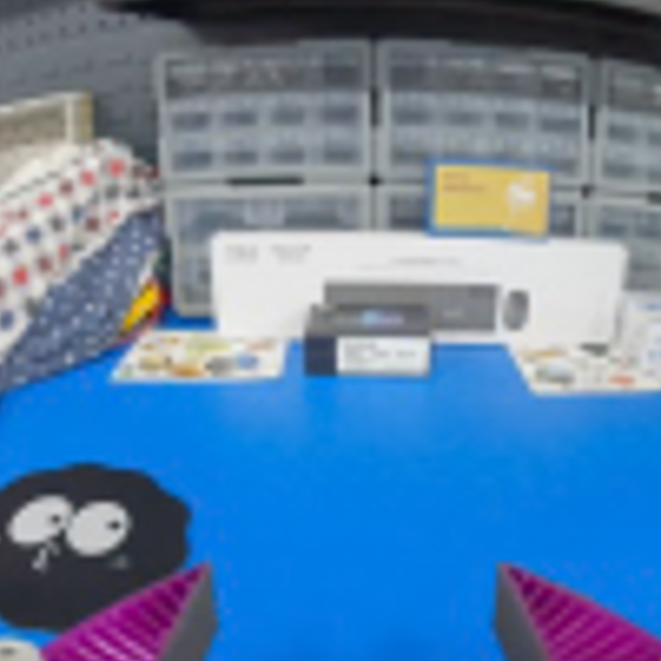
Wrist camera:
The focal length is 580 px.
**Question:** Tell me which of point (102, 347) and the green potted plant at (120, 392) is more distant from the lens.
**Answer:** no green potted plant in this image

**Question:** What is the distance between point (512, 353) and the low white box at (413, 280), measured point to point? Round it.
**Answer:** 16cm

